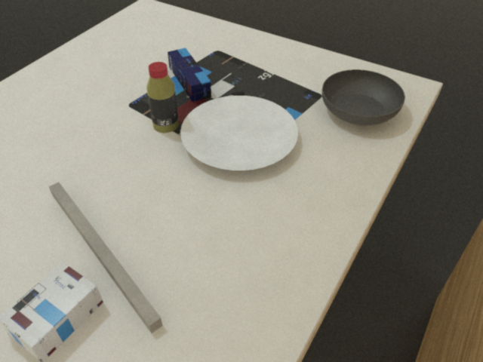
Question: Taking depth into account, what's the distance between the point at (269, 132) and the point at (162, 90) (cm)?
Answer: 19.4 centimetres

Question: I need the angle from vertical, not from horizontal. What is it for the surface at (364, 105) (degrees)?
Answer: 90°

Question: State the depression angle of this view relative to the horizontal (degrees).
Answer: 45°

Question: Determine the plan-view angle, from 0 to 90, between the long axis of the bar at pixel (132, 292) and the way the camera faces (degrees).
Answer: 39°

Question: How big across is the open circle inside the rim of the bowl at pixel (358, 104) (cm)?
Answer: 14.2 centimetres

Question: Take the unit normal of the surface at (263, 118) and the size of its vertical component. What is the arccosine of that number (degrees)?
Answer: 21°

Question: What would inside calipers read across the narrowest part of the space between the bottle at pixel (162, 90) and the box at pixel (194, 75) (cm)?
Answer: 5.5 centimetres

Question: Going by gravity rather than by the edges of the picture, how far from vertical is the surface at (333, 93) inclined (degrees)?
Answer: 54°

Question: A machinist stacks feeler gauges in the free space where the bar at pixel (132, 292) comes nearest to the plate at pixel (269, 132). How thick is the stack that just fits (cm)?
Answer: 18.9 centimetres

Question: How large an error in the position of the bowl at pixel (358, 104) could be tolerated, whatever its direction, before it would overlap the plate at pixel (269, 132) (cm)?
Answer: 6.5 centimetres

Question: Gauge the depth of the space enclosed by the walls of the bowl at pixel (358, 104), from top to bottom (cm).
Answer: 3.6 centimetres

